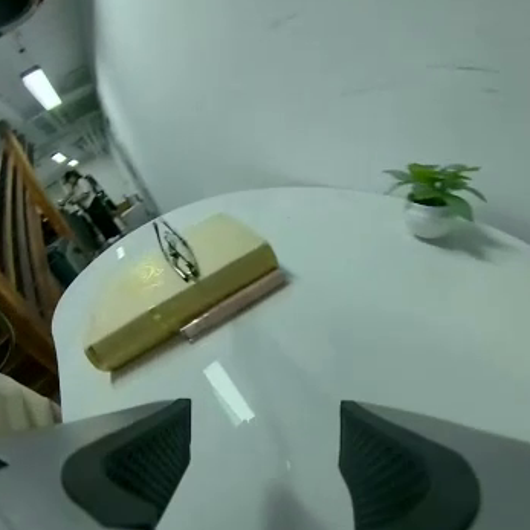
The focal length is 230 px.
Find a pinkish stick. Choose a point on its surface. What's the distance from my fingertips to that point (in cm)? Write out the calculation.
Where the fingertips would meet: at (243, 397), depth ≈ 10.7 cm
Pinkish stick: at (228, 303), depth ≈ 23.2 cm
Forward = object depth - fingertip depth = 23.2 - 10.7 = 12.5 cm
Right of the fingertips ≈ -2.3 cm
Down from the fingertips ≈ -3.9 cm
Distance = sqrt(forward^2 + right^2 + down^2) = sqrt(12.5^2 + (-2.3)^2 + (-3.9)^2) = 13.3 cm
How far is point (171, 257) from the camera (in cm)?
27.4
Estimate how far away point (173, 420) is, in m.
0.079
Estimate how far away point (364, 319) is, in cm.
18.0
